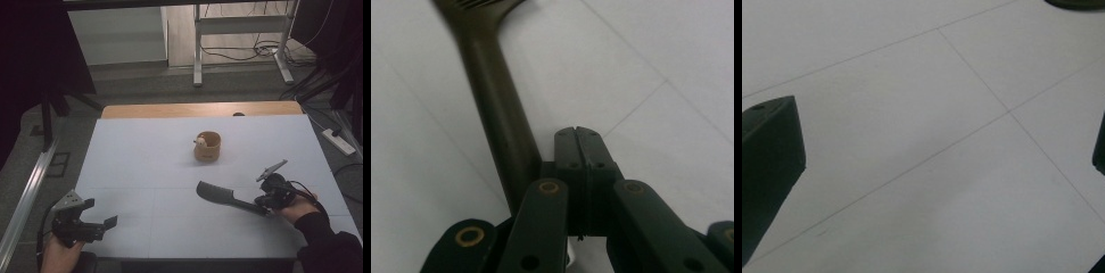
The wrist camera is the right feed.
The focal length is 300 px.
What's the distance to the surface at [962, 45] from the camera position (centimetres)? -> 24.6 cm
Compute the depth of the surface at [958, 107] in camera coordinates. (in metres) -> 0.214 m
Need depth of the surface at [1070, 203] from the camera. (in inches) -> 7.6 in
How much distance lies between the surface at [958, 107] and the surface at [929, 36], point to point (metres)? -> 0.069 m
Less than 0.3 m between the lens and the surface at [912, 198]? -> yes
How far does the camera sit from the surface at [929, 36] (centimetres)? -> 24.3 cm
